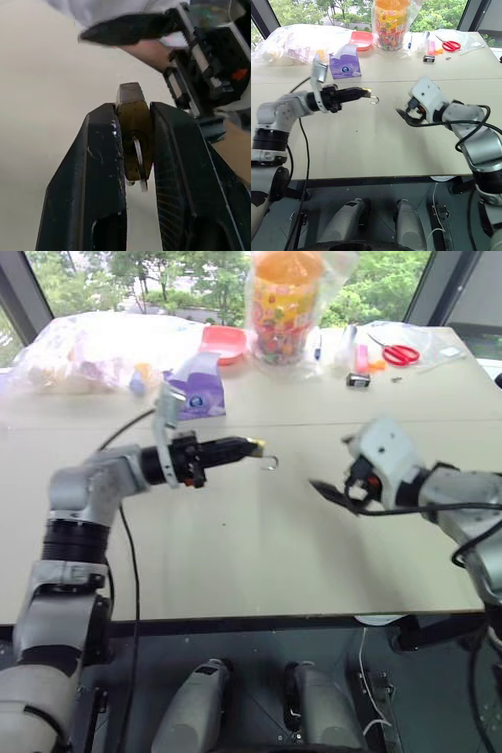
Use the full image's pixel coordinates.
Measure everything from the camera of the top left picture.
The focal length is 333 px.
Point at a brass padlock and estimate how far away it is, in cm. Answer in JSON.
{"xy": [134, 128], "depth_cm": 9.6}
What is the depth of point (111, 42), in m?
0.237
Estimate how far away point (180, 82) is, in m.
0.243
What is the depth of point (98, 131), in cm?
7.8
